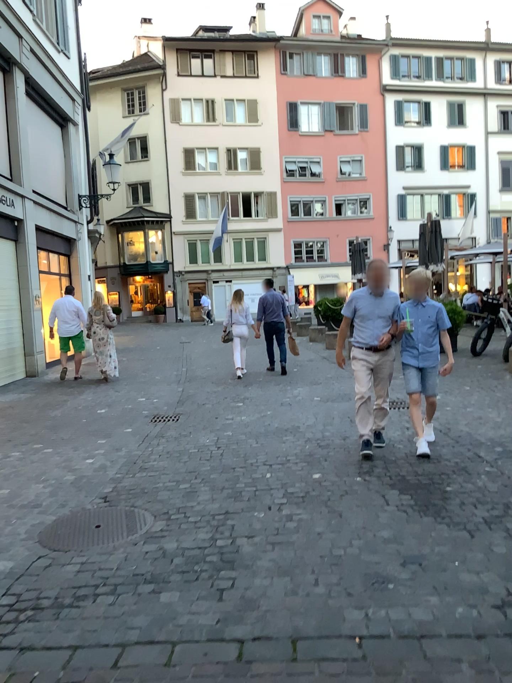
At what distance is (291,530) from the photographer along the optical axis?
330cm

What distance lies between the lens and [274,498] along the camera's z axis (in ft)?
12.7

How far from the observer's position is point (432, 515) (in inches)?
136

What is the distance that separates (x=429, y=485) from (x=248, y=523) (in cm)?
137

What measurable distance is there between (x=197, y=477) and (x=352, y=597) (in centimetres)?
213

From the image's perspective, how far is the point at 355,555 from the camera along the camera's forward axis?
2.95 m

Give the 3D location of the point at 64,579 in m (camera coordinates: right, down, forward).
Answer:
(-0.99, 1.26, 2.93)

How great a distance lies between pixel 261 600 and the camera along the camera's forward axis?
2.55 metres

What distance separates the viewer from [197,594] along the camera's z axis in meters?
2.64

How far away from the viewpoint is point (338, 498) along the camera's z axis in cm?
379

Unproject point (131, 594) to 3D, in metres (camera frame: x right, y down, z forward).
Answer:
(-0.59, 1.24, 2.70)

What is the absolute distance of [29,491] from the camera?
4.35m

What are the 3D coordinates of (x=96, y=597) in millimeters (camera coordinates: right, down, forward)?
(-759, 1258, 2709)

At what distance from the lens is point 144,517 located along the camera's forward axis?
3697 mm
